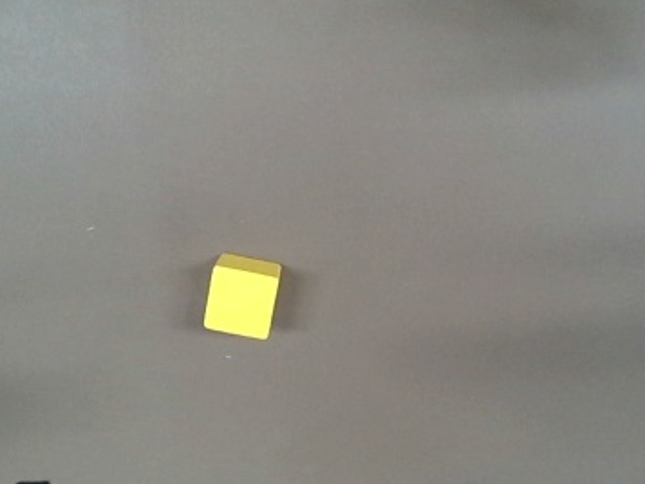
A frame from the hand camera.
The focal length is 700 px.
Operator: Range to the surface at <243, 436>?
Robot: 59.5 cm.
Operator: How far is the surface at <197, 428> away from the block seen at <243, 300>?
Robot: 14.4 cm.
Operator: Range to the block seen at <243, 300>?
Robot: 52.2 cm.
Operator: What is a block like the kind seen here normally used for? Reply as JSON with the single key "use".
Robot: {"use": "stacking and building"}
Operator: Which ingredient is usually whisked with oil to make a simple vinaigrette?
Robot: Vinegar
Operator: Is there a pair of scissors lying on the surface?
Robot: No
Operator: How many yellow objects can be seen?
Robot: One
